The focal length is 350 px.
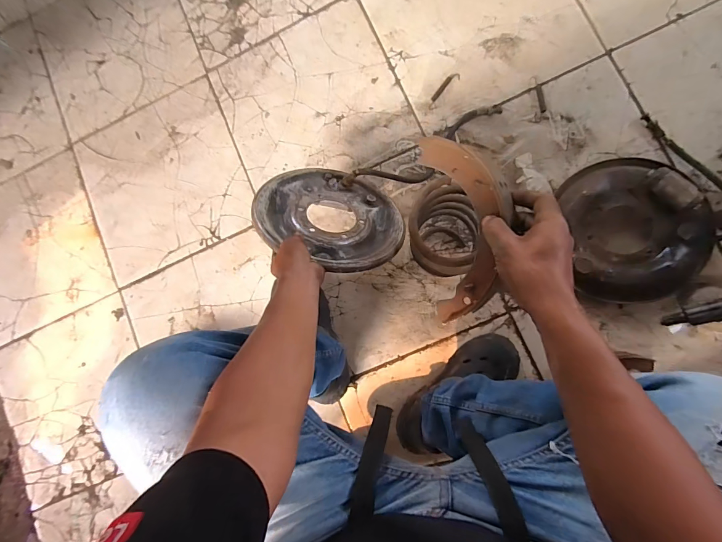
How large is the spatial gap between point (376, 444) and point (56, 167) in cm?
103.8

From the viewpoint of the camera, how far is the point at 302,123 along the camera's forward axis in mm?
807

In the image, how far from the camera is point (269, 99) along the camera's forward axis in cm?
82.5

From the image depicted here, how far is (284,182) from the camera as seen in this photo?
67.0 centimetres

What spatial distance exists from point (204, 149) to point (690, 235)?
1017 millimetres

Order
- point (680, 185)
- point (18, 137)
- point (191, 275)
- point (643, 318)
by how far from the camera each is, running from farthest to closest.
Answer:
point (18, 137) > point (191, 275) > point (643, 318) > point (680, 185)

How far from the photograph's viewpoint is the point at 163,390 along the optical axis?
1.041 feet

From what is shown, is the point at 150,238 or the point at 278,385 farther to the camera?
the point at 150,238

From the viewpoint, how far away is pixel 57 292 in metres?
0.875

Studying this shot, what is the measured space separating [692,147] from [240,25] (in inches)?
39.98

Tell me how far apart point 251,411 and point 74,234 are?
0.885 metres

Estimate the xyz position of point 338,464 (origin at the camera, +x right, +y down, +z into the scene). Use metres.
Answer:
(-0.025, 0.216, 0.393)

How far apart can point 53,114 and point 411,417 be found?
114.6 centimetres

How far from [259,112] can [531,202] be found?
2.264 feet

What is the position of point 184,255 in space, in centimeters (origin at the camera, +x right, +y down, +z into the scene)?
(-42.4, -3.6, 84.3)

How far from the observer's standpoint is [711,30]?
68.3 centimetres

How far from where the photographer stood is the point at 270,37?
831 mm

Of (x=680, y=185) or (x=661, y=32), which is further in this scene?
(x=661, y=32)

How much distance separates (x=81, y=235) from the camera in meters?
0.882

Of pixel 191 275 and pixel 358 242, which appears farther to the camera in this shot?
pixel 191 275

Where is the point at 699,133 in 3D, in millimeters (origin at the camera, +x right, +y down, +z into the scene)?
(659, -267, 682)

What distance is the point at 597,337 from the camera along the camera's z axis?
11.59 inches

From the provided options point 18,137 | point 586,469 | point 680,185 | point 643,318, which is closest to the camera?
point 586,469
